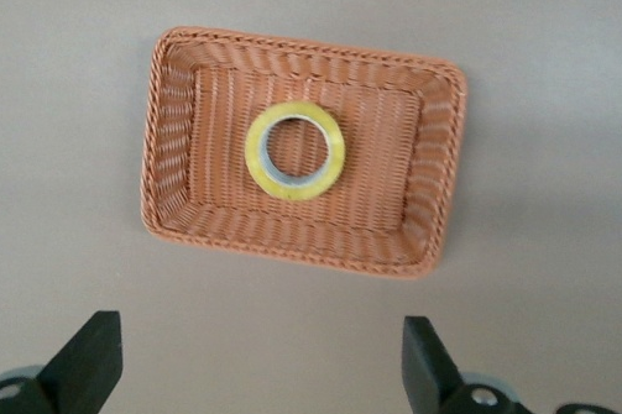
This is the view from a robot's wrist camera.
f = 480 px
Which would need a bigger patch of clear table to be put down, the tape or the basket at (x=397, y=105)?
the basket

Claim one: the basket at (x=397, y=105) is longer than the tape. Claim two: the basket at (x=397, y=105) is shorter than the tape. Which one can be rejected, claim one or claim two?
claim two

